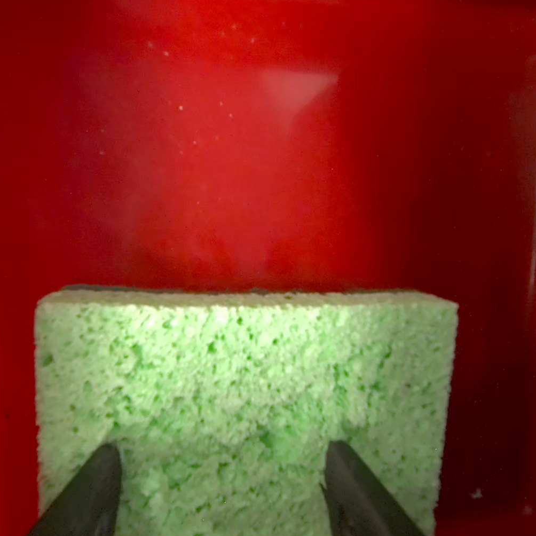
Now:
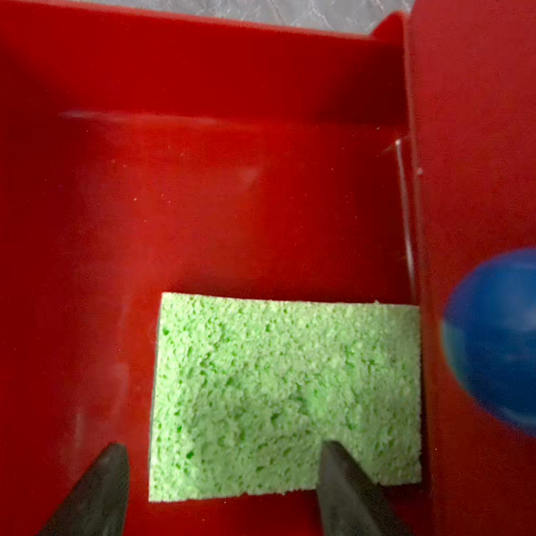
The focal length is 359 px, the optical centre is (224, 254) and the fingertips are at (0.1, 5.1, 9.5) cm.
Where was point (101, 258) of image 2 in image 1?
[100, 199]
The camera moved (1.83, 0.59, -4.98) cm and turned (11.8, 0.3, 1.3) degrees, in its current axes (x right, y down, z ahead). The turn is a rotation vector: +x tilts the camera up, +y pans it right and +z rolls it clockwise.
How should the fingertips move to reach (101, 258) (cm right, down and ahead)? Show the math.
Same point in image 1: (100, 199)
Lens distortion: small, but non-square pixels can throw off triangulation
Depth by eye ≈ 15.3 cm
Right of the camera = (x - centre x) · depth / focal length = (101 - 224) · 15.3 / 359 = -5.2 cm
Down from the camera = (y - centre y) · depth / focal length = (258 - 254) · 15.3 / 359 = 0.2 cm
Offset = (right, down, depth) - fingertips = (-5.2, 0.2, 15.3) - (0.1, 5.1, 9.5) = (-5.3, -4.9, 5.8) cm
Would the fingertips close on that exact spot? no
